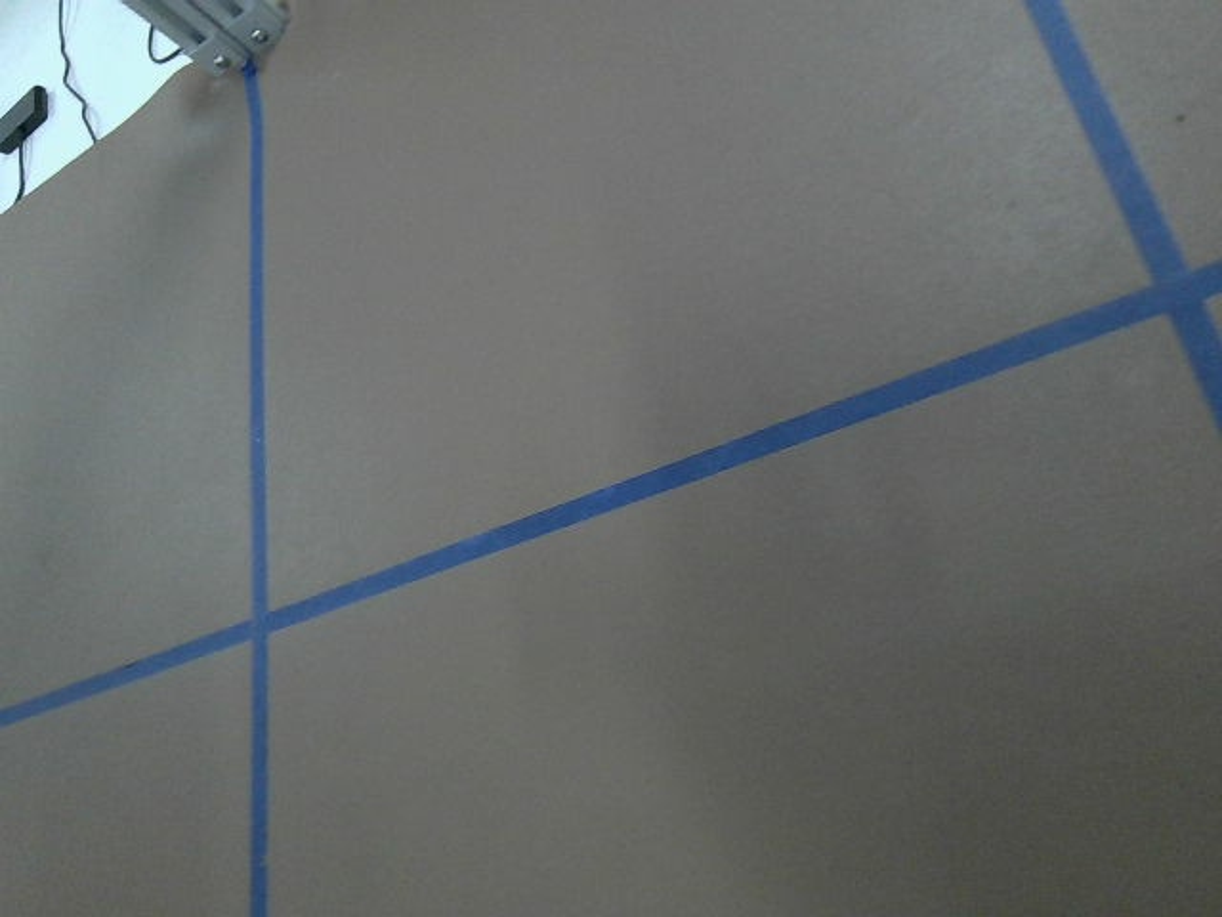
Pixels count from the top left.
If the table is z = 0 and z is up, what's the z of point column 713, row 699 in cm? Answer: 0.0 centimetres.
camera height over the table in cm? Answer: 29.5 centimetres.
